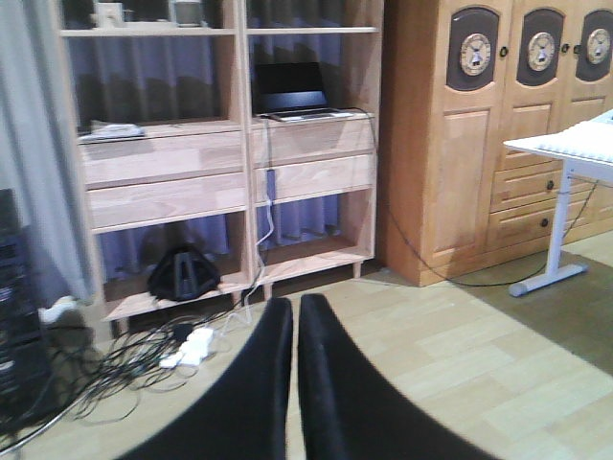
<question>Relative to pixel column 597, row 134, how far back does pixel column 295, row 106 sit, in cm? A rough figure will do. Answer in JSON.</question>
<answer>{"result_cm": 29}</answer>
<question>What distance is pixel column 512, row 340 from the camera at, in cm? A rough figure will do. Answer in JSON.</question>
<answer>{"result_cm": 171}</answer>
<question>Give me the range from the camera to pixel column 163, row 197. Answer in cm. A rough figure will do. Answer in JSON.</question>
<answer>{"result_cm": 168}</answer>
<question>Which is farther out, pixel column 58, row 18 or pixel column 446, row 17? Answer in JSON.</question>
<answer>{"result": "pixel column 446, row 17"}</answer>
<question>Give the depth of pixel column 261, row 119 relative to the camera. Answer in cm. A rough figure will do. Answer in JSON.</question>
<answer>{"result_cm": 182}</answer>
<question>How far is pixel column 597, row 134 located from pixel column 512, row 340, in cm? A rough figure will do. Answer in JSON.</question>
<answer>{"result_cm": 79}</answer>
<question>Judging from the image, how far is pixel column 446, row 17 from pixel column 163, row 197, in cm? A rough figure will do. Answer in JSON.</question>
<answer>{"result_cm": 123}</answer>
